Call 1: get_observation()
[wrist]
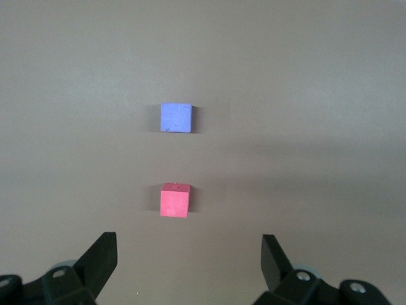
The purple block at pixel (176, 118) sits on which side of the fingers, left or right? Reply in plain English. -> From what I can see, left.
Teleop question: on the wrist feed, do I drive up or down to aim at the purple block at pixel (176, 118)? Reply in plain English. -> Up in the wrist-cam view.
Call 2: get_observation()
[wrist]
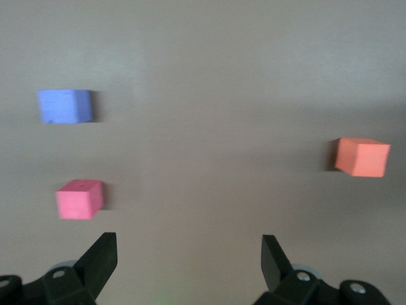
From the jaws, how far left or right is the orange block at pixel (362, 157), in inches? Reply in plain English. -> Around 11.8 inches right.
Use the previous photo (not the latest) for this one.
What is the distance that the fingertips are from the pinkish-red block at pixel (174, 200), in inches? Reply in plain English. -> Something like 15.0 inches.
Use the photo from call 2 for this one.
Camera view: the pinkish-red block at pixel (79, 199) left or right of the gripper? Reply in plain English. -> I'm going with left.
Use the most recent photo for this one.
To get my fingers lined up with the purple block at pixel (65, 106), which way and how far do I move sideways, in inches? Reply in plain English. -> Estimate: 9.2 inches left.
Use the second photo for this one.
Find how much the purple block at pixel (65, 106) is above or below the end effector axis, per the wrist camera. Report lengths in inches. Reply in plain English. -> Offset is 4.9 inches up.
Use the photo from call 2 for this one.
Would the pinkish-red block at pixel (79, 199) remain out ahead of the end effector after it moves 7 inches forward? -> yes
